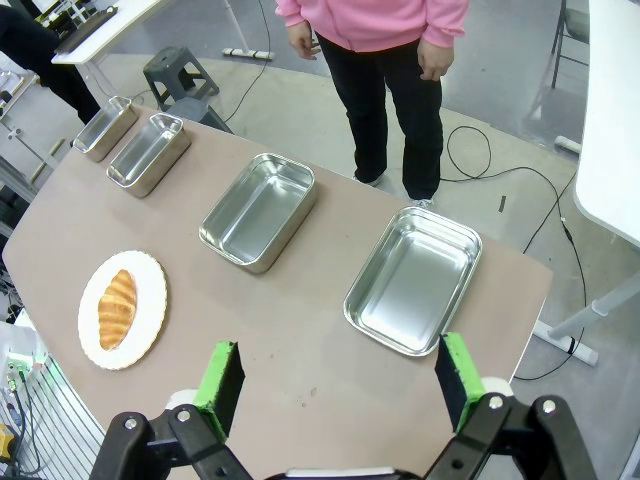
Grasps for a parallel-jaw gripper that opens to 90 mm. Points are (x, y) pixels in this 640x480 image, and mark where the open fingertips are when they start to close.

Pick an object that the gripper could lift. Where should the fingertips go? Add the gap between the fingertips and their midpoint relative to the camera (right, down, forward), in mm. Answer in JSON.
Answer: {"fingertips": [[214, 261], [226, 242]], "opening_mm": 37, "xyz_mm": [-160, 8, 562]}

